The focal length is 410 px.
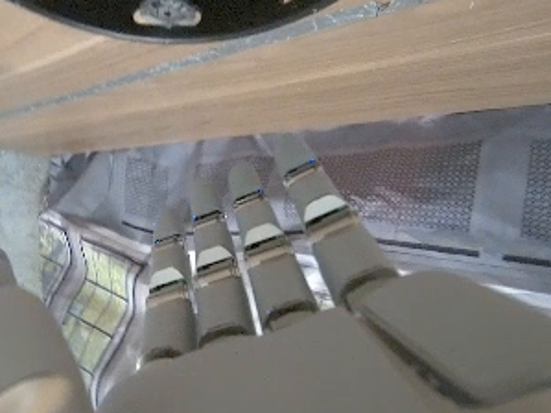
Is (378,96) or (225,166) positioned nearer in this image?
(378,96)

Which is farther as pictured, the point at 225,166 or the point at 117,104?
the point at 225,166

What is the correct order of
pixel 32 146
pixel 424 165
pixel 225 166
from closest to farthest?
pixel 424 165
pixel 225 166
pixel 32 146

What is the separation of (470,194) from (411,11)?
0.224 meters

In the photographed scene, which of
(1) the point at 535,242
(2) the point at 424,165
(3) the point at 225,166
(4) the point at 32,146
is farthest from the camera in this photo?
(4) the point at 32,146

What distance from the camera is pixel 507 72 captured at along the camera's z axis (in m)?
0.446

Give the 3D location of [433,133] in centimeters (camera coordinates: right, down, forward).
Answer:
(17.0, -7.4, 54.8)

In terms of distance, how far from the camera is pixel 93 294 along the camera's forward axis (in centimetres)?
76.2

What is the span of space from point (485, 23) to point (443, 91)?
0.134m

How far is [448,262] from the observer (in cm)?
48.6

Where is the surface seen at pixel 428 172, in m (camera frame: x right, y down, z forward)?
(0.159, -0.032, 0.525)

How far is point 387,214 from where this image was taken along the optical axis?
0.522 metres

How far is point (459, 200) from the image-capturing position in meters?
0.501

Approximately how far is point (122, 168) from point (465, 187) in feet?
1.923

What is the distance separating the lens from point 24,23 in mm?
325

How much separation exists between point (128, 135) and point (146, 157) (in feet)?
0.282

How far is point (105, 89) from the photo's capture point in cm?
48.3

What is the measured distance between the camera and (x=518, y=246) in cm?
47.1

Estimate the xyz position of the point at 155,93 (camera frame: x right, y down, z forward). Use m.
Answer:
(-0.148, -0.128, 0.496)

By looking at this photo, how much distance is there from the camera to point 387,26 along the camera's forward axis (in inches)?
14.07

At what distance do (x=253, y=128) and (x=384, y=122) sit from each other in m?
0.171

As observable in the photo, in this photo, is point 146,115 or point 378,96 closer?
point 378,96

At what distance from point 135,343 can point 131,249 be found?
0.166 metres
